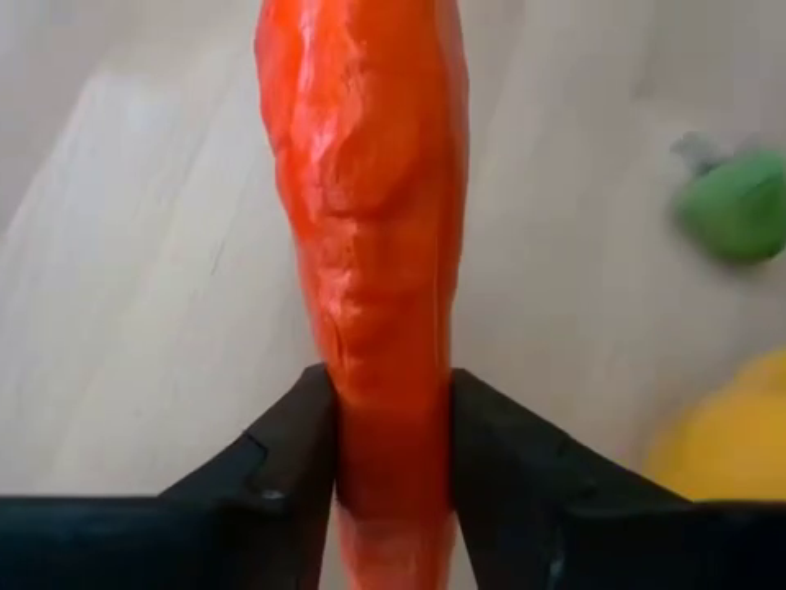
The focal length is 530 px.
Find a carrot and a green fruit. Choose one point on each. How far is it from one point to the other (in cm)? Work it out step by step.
Carrot: at (361, 58), depth: about 7.6 cm
Green fruit: at (742, 202), depth: about 16.4 cm
Difference across the image: about 12.2 cm
Depth difference = 16.4 - 7.6 = 8.8 cm
Distance = sqrt(difference across the image^2 + depth difference^2) = sqrt(12.2^2 + 8.8^2) = 15.0 cm
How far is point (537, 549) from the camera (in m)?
0.062
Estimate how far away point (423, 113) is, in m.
0.078
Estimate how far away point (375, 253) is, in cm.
8.2
